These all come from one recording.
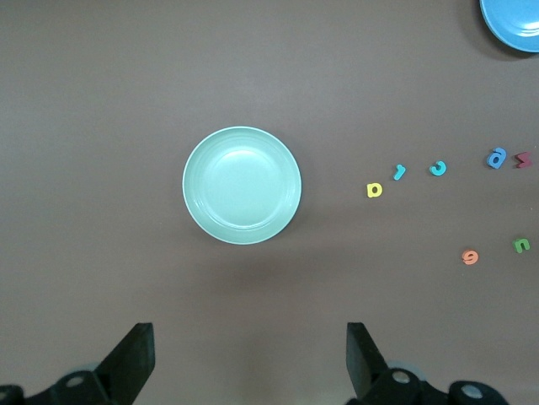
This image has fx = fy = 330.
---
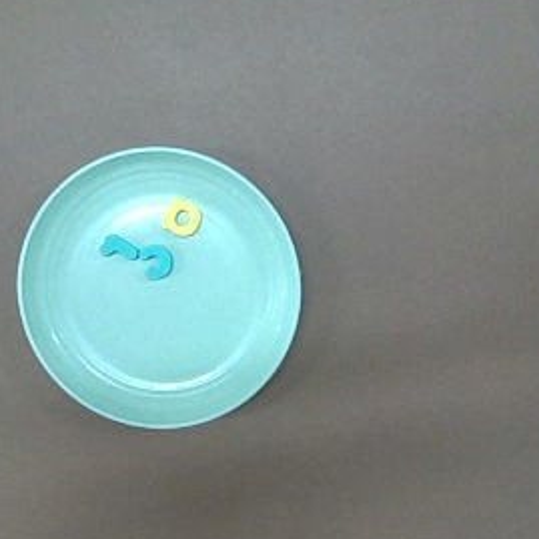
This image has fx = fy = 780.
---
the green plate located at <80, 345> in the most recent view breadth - 199 millimeters.
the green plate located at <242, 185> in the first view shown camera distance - 561 millimeters.
